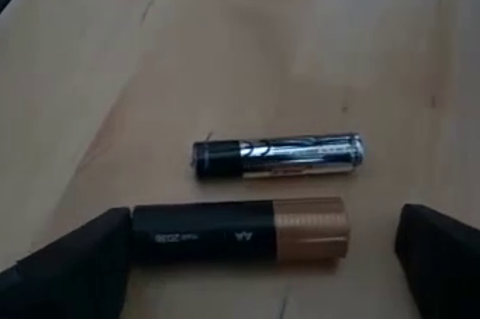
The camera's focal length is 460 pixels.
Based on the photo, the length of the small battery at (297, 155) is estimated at 4.2 cm.
